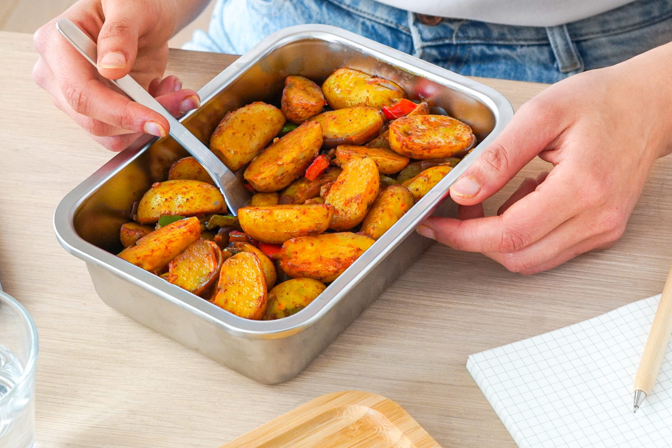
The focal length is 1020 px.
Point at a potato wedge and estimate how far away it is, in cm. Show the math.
Position in the image: (322, 255)
Endpoints: (280, 263), (372, 243)
Size in the image = sqrt((372 - 280)**2 + (263 - 243)**2) = 94 px
Physical size ~ 4.7 cm
Distance from the camera = focal length * physical size / size in the image = 1020 * 4.7 / 94 = 51.0 cm
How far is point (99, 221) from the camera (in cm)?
53.1
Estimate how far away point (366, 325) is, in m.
0.525
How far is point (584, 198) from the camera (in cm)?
53.6
